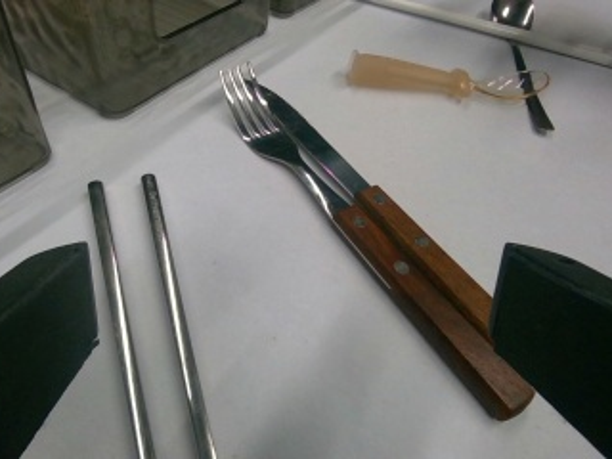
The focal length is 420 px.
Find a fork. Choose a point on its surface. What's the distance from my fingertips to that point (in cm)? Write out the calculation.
Where the fingertips would meet: at (289, 257), depth ≈ 11.4 cm
Fork: at (494, 383), depth ≈ 13.8 cm
Ahead = object depth - fingertip depth = 13.8 - 11.4 = 2.4 cm
Right of the fingertips ≈ 7.1 cm
Down from the fingertips ≈ 4.4 cm
Straight-line distance = √(ahead² + right² + down²) = √(2.4² + 7.1² + 4.4²) = 8.7 cm
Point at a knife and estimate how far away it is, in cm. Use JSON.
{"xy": [446, 274], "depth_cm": 16.6}
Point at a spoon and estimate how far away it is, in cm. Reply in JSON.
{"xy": [509, 18], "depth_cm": 32.6}
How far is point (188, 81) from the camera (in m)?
0.252
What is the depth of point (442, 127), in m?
0.249
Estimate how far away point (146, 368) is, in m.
0.143
